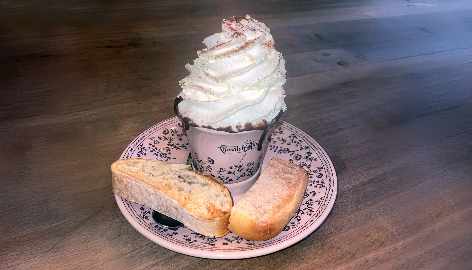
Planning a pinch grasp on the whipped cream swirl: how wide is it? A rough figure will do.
around 85 mm
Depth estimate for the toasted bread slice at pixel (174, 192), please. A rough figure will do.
around 307 mm
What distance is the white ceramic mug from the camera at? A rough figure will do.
around 331 mm
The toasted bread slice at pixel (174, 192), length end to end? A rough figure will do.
around 91 mm
